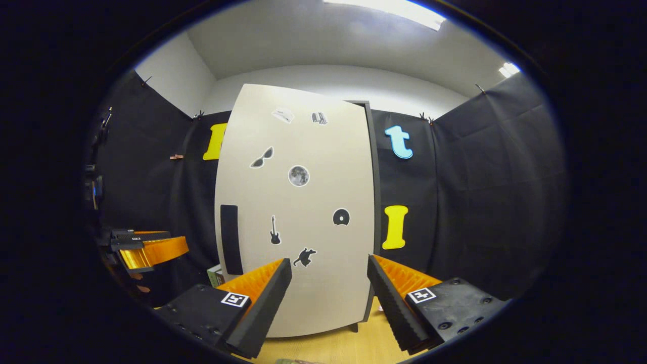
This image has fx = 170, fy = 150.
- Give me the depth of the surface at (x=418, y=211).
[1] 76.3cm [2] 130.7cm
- [1] 76.3cm
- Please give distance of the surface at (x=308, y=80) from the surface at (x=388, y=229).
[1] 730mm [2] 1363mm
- [2] 1363mm
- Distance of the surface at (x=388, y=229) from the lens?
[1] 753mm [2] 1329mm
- [1] 753mm
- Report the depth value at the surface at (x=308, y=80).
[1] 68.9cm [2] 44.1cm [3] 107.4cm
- [3] 107.4cm
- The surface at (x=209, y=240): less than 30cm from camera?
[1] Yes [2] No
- [2] No
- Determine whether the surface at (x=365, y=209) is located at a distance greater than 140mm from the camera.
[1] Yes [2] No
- [1] Yes
